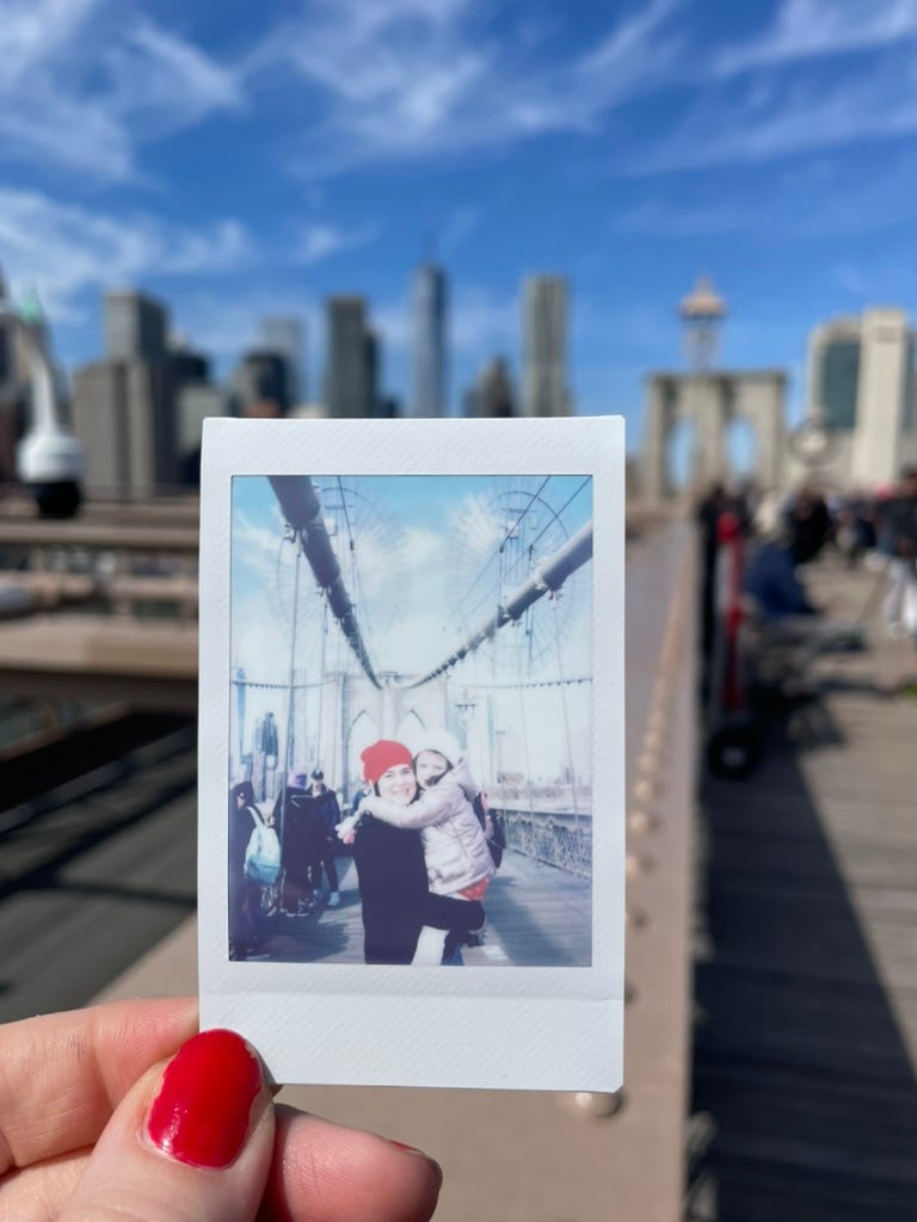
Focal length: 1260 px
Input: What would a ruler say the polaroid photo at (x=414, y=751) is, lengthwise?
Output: about 85 mm
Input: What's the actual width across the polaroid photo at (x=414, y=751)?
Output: about 54 mm
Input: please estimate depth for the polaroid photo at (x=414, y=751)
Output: about 161 mm
